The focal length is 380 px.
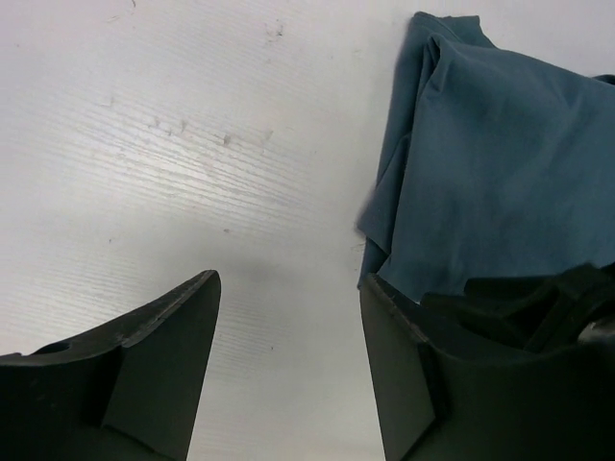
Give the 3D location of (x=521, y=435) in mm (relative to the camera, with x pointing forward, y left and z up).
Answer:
(49, -29, -27)

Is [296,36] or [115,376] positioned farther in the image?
[296,36]

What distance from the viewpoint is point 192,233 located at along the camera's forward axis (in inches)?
10.15

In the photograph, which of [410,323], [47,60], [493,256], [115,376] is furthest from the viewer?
[493,256]

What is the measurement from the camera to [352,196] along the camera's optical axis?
0.288 m

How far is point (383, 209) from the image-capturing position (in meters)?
0.283

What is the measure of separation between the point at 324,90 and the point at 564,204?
0.231 m

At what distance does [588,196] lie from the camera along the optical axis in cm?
33.5

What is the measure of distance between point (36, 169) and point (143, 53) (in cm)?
10.0

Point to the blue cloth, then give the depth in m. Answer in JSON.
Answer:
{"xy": [500, 173], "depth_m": 0.292}

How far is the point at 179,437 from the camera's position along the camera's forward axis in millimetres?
103

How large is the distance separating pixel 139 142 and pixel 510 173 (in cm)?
27.6

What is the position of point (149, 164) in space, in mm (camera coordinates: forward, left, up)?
(247, 102, 47)

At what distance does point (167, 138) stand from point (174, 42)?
6.3 centimetres

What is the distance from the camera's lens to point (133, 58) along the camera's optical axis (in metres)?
0.240

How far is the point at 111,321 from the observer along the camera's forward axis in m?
0.093

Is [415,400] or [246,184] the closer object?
[415,400]

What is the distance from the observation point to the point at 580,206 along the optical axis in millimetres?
331
